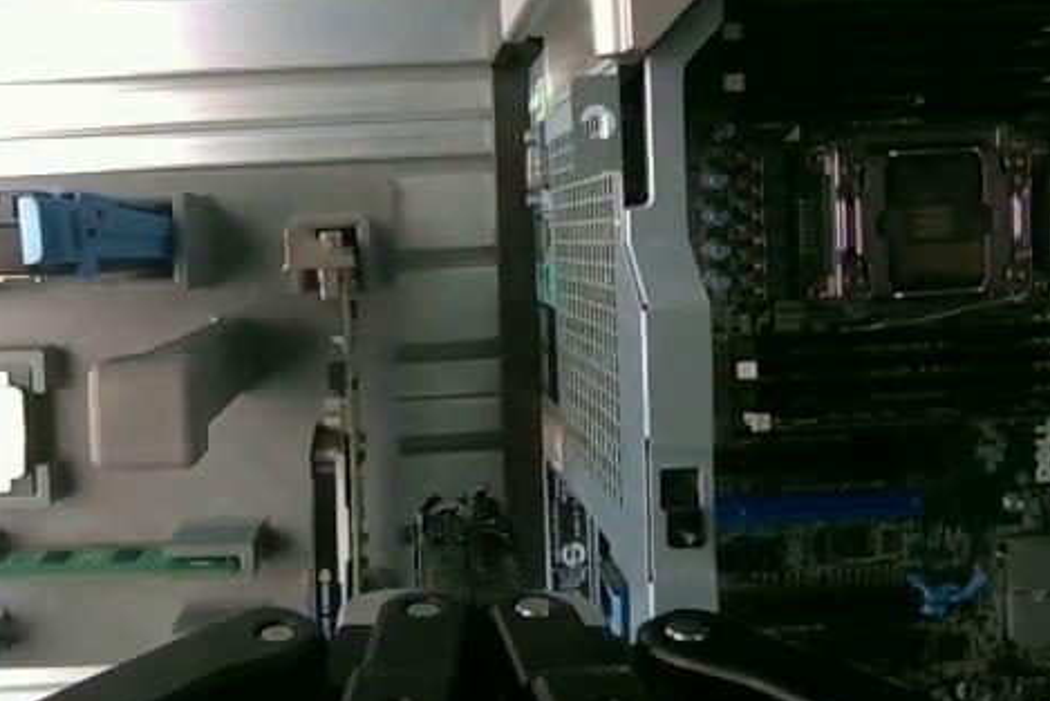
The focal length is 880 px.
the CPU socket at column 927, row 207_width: 86 mm
